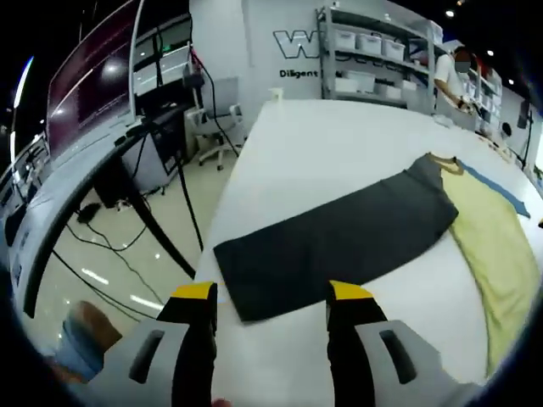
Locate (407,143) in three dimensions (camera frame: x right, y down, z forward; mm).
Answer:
(350, -156, 363)

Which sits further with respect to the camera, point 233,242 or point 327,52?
point 327,52

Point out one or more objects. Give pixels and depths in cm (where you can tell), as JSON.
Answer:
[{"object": "white table", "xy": [339, 144], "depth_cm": 35.2}, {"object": "thin blue strip", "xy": [501, 191]}]

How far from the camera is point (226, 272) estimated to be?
155 mm

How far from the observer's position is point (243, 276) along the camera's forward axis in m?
0.15

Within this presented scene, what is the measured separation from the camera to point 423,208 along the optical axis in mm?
188

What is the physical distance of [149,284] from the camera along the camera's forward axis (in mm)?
899

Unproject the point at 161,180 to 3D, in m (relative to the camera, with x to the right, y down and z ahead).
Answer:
(-1.210, -0.242, 1.638)

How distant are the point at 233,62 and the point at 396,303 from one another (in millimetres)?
2497

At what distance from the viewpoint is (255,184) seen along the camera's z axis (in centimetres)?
26.1

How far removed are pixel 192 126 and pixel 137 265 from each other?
1.51 meters

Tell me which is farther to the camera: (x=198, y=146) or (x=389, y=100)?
(x=198, y=146)

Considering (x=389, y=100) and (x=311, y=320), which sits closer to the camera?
(x=311, y=320)

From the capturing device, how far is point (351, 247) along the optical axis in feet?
0.54

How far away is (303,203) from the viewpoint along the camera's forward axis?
22.1 cm

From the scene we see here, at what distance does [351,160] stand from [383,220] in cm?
14.8

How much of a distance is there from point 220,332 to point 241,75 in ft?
7.99

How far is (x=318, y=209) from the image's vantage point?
0.21 meters
